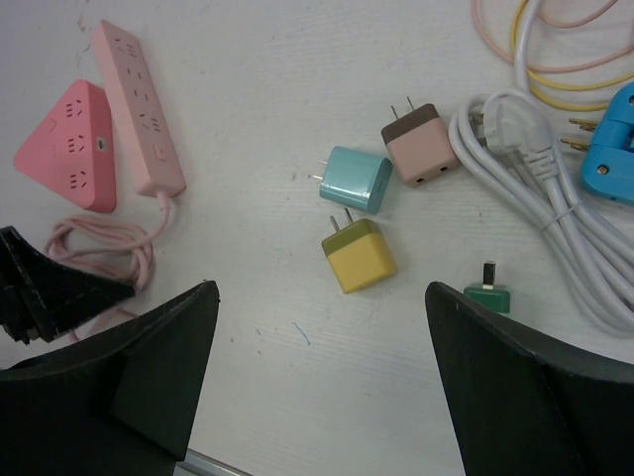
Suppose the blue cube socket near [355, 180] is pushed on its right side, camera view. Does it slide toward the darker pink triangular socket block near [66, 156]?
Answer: yes
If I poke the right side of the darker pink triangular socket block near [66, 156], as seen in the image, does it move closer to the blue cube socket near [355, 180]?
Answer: no
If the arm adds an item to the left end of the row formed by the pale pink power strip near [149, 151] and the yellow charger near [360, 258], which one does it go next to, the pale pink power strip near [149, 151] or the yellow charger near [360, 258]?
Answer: the pale pink power strip
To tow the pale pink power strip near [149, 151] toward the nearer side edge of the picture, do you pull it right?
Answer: no
